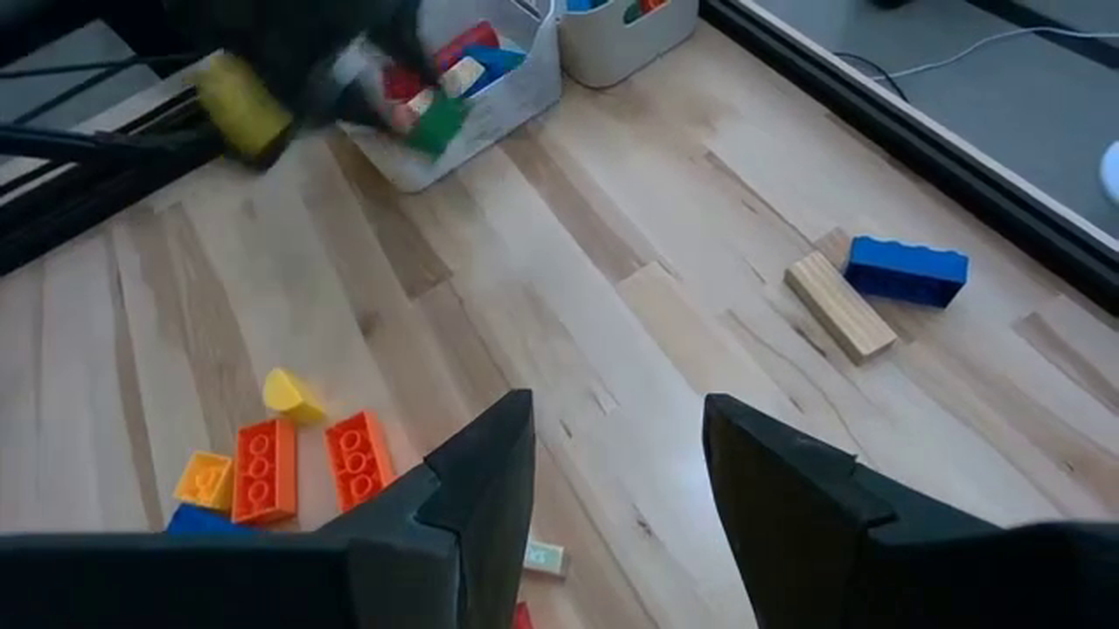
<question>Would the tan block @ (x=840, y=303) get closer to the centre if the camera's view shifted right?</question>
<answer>yes</answer>
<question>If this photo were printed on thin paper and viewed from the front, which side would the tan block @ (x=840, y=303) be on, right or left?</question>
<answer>right</answer>
